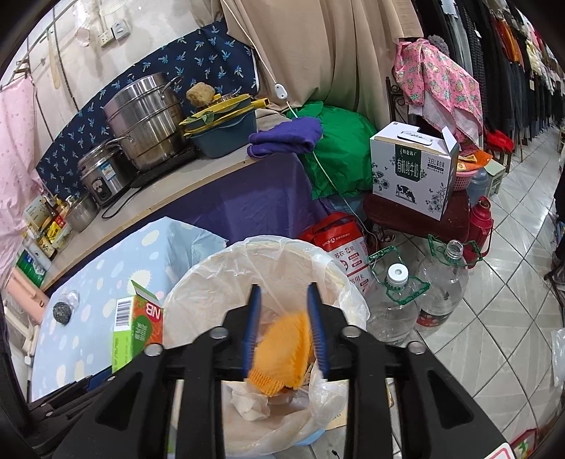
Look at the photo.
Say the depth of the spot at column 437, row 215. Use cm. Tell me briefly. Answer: Looks like 55.3 cm.
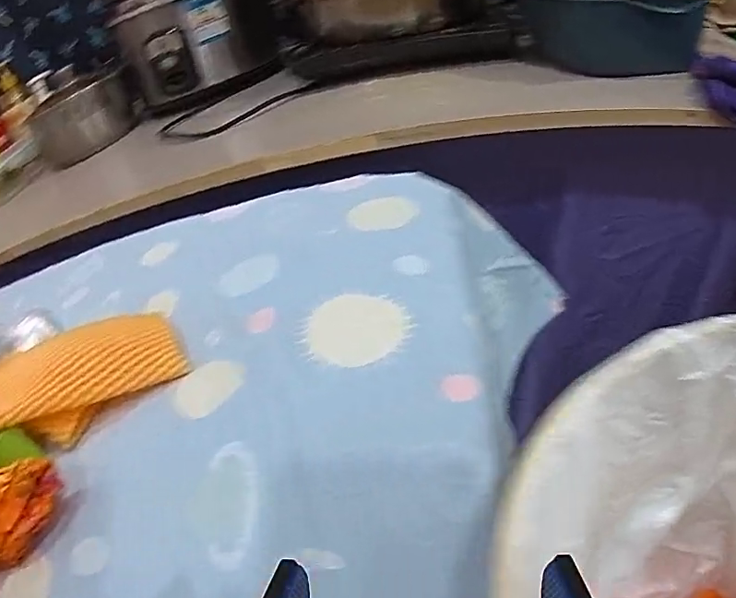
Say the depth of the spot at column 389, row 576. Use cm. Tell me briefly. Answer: Looks like 20.5 cm.
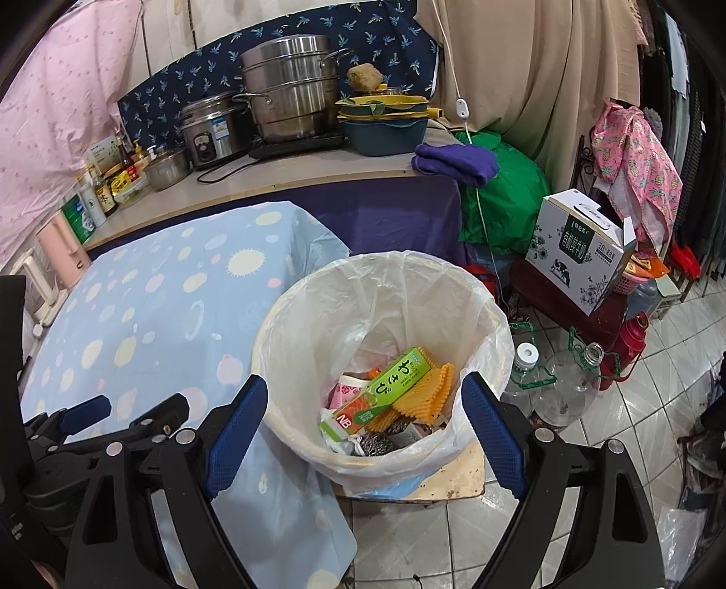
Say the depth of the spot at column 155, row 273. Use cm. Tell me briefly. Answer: Looks like 42.0 cm.
